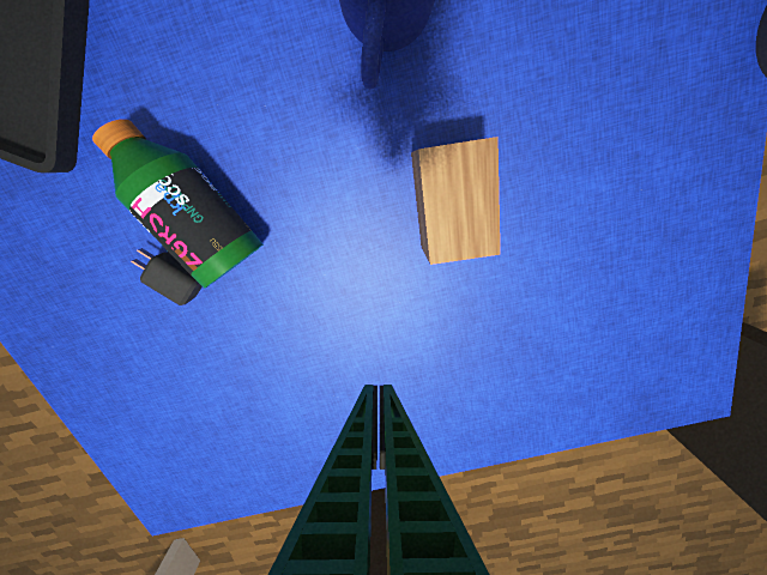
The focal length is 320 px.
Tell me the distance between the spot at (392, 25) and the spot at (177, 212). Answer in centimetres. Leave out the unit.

19.4

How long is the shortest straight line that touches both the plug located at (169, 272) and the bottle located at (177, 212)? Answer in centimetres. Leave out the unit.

1.3

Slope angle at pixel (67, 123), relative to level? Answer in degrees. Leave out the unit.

90

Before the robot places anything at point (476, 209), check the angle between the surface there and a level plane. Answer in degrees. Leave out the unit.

0

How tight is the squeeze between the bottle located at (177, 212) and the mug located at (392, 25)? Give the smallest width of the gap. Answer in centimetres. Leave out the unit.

14.0

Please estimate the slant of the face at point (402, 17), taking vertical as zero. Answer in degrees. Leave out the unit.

0

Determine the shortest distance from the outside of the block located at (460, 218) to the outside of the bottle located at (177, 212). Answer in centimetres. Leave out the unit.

13.7

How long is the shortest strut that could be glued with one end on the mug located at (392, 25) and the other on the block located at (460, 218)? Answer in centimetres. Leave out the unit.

4.9

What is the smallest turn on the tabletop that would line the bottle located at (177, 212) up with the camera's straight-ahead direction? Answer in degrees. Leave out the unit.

33

